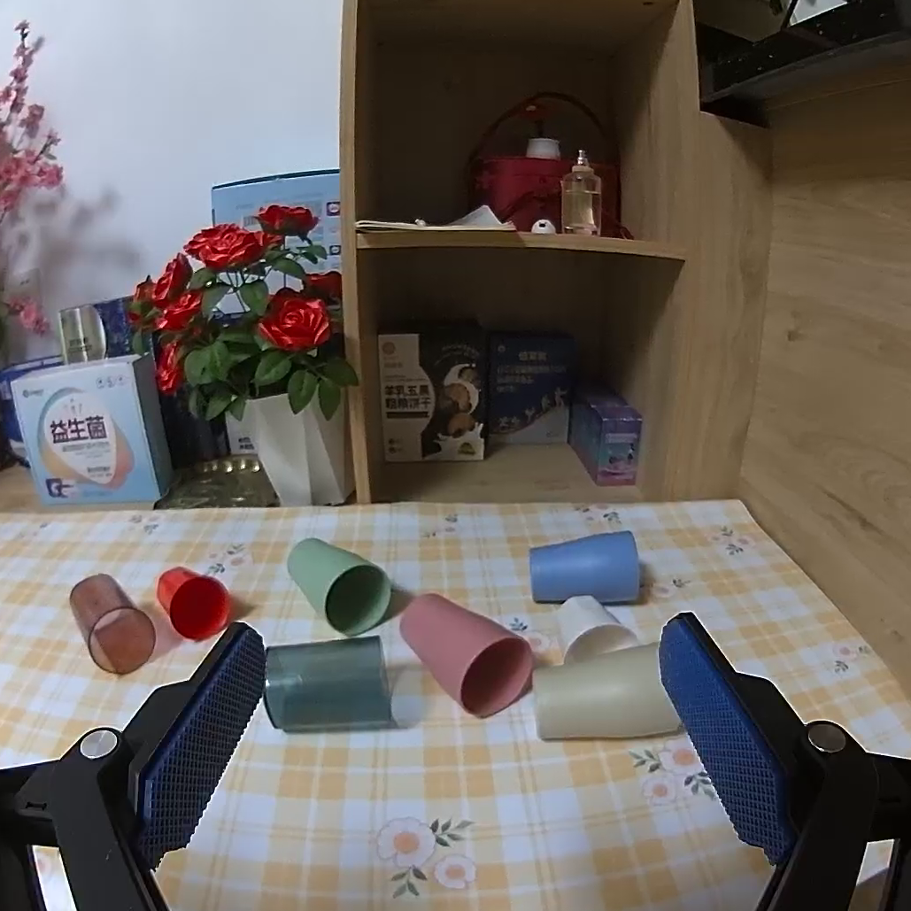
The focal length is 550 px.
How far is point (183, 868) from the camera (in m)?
0.262
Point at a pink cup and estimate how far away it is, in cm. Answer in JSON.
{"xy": [454, 643], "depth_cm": 39.9}
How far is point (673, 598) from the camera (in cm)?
54.4
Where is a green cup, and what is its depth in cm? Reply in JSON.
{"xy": [321, 567], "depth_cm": 49.3}
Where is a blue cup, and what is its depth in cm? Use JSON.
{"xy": [597, 567], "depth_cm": 51.2}
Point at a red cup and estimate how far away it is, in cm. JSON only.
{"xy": [193, 599], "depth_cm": 47.7}
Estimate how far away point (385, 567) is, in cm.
60.4
